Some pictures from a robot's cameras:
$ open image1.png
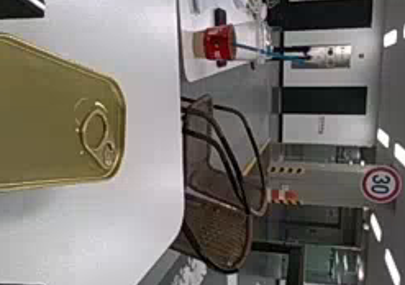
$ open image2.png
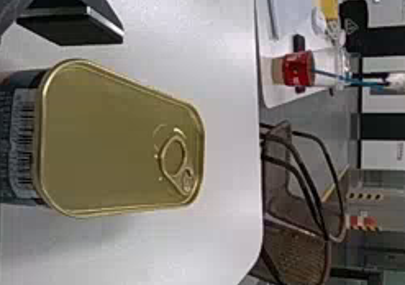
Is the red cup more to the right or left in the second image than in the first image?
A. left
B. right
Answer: B
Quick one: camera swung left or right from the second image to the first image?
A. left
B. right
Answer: B
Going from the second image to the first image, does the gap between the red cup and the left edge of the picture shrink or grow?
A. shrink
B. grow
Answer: A
